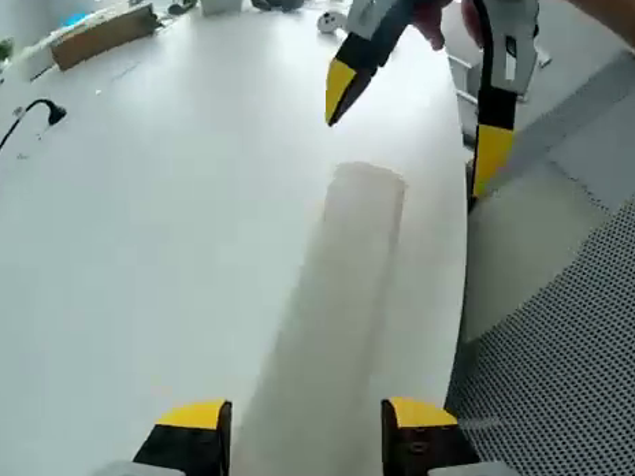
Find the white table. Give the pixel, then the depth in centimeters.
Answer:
(134, 252), 19.2 centimeters

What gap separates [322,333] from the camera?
17.8cm

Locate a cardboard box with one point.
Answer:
(93,33)

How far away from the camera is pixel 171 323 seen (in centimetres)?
16.8

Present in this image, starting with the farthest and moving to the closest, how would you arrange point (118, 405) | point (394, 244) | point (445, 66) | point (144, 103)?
1. point (445, 66)
2. point (144, 103)
3. point (394, 244)
4. point (118, 405)

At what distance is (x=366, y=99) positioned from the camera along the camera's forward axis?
0.351 metres

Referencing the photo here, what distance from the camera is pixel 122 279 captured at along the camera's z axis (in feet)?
0.586

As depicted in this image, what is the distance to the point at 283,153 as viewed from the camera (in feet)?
0.878

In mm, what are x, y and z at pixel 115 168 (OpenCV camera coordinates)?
(-208, -78, 243)

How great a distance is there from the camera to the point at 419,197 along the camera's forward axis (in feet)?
0.844

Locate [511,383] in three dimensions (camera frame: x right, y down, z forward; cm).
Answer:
(12.9, 9.2, 14.1)

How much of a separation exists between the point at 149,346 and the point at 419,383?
0.590 ft

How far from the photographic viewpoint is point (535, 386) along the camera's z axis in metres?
0.122

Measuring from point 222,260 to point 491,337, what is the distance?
210 mm

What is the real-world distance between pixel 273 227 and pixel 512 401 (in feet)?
0.694

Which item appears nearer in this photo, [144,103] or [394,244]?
[394,244]

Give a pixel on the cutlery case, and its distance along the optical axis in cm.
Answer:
(329, 300), 19.1 cm

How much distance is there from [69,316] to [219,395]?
0.451 ft

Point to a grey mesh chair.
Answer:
[600, 348]

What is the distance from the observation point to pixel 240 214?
0.223 meters

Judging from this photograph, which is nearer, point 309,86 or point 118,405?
point 118,405
